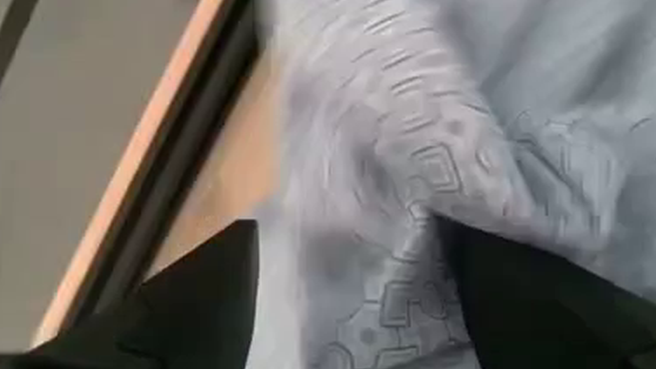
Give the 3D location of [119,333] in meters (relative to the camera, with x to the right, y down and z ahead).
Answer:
(-0.023, 0.016, 0.061)

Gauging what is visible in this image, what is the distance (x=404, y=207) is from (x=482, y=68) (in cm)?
4.4

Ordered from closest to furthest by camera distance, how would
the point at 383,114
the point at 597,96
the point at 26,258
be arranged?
1. the point at 383,114
2. the point at 597,96
3. the point at 26,258

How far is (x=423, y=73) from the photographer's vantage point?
106mm

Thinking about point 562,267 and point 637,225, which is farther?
point 637,225

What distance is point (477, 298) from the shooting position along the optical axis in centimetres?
9.8

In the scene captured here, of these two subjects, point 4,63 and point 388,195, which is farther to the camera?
point 4,63

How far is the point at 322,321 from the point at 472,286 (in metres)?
0.033

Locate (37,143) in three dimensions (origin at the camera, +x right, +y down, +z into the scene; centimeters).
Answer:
(-64.6, -9.1, 122.6)

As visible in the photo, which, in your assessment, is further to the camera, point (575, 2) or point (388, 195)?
point (575, 2)

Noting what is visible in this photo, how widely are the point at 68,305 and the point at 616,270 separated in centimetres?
24.5

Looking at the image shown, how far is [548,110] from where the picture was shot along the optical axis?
0.441ft

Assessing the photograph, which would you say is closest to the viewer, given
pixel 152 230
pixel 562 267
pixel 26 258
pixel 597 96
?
pixel 562 267

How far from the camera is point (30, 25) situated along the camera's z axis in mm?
1236

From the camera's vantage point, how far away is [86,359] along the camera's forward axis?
55mm

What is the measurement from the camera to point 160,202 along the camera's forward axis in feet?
0.865

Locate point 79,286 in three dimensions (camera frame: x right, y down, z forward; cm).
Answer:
(-12.1, 4.9, 27.4)

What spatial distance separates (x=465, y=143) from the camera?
99 mm

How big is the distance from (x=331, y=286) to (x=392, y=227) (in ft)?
0.061

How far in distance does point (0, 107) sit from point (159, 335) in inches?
56.00

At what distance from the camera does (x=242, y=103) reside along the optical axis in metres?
0.260

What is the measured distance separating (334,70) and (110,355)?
75 mm

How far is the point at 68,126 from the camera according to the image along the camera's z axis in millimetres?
1197
